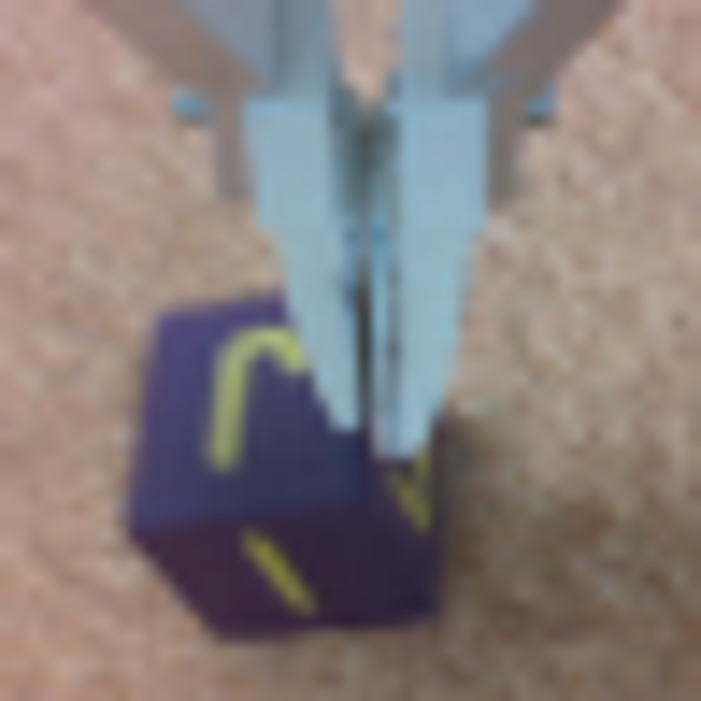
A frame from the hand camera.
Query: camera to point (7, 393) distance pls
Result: 25.9 cm
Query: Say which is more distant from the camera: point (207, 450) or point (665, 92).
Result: Point (665, 92)
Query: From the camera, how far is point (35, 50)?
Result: 31.2 cm
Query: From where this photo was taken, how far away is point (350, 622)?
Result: 21.0 cm
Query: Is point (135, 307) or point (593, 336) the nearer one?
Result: Point (593, 336)
